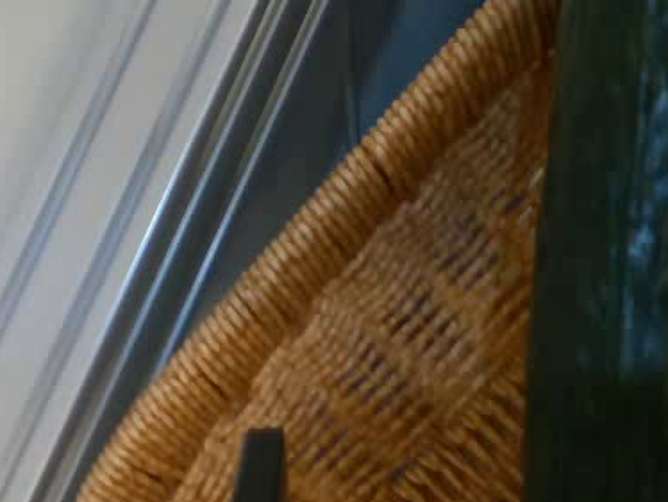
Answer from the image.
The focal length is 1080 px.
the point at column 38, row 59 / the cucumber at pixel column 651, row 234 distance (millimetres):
273
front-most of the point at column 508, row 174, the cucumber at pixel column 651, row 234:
cucumber at pixel column 651, row 234
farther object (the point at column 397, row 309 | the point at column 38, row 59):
point at column 38, row 59
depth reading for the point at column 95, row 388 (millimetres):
384
